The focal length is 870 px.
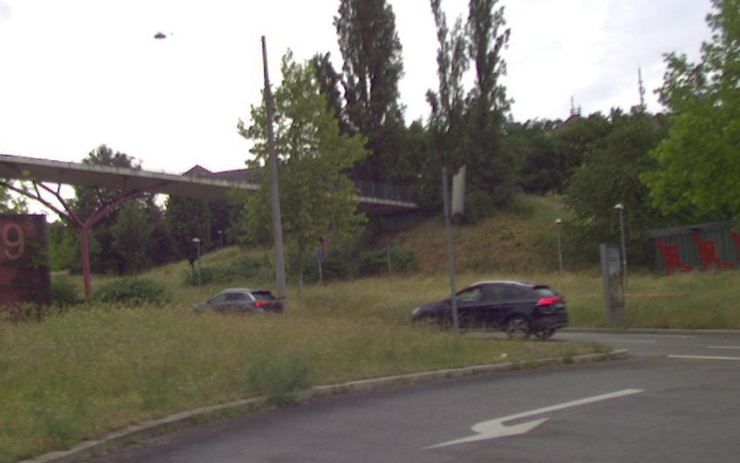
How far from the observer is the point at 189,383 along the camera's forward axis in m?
11.6

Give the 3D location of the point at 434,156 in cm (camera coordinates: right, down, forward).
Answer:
(476, -559, 6845)

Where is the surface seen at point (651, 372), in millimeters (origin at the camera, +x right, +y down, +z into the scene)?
(4282, 2113, 13824)

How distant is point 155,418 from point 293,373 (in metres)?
2.50

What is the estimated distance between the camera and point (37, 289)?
2165cm

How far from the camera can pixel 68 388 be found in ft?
34.6

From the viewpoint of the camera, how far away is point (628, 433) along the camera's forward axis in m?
8.42

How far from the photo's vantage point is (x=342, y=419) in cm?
962

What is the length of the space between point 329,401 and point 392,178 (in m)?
64.3

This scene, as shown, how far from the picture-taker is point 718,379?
12.8m

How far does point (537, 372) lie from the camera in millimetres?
14231

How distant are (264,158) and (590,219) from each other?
2418 cm

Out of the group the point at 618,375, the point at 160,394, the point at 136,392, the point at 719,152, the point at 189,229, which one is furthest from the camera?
the point at 189,229

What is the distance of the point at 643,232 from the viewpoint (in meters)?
52.7

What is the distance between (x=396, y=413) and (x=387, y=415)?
0.21m

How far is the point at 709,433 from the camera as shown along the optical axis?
8.52 meters

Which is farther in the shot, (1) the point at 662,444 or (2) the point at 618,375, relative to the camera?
(2) the point at 618,375

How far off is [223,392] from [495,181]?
2309 inches

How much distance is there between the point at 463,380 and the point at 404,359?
5.86ft

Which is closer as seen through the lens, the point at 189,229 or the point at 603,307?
the point at 603,307

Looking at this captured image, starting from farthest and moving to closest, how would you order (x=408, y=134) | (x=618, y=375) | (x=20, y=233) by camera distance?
(x=408, y=134), (x=20, y=233), (x=618, y=375)

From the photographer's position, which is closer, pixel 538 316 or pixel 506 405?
pixel 506 405

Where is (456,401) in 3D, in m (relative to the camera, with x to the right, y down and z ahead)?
(1.08, 2.09, 11.04)
